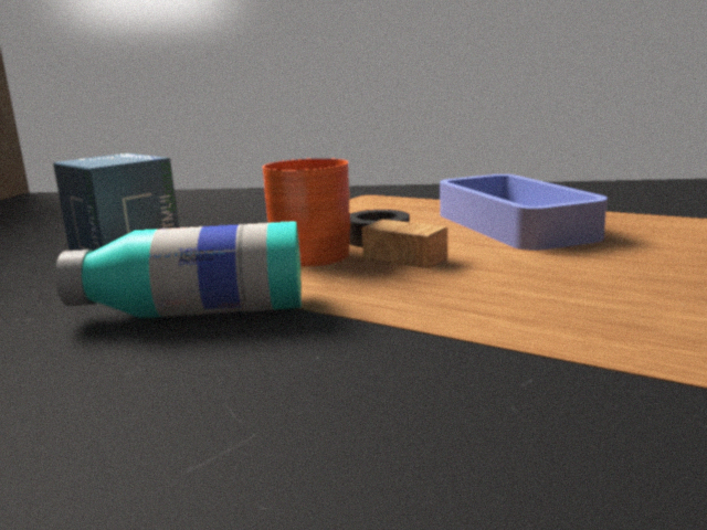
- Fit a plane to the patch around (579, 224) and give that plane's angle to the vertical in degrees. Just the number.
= 0
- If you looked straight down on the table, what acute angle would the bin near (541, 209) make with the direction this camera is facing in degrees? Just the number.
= 18
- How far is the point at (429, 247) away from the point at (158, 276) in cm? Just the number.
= 17.1
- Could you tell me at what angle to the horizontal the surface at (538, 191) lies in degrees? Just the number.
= 90
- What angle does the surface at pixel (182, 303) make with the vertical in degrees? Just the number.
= 27
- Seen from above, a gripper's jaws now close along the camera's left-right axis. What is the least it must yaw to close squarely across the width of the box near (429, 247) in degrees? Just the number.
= 54
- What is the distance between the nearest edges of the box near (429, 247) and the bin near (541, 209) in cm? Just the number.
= 5.4
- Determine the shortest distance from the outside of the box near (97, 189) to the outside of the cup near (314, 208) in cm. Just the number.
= 6.3
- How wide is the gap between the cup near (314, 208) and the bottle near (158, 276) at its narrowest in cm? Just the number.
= 4.9
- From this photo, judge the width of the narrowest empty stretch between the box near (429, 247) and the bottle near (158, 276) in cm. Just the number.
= 7.4
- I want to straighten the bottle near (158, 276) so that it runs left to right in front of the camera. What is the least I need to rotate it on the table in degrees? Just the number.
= 3
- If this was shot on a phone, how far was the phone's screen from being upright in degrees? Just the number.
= 17
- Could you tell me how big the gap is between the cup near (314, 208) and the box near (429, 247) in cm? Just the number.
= 1.1
